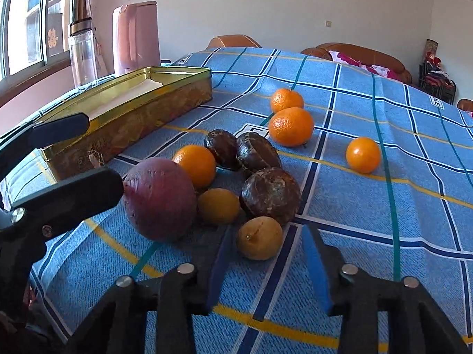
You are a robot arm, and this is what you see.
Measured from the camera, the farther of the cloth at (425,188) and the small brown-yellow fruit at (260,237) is the cloth.
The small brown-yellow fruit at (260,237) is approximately 26 mm in width.
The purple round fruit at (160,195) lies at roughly 101 mm from the camera.
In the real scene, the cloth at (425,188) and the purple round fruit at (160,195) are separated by 239 mm, point to point.
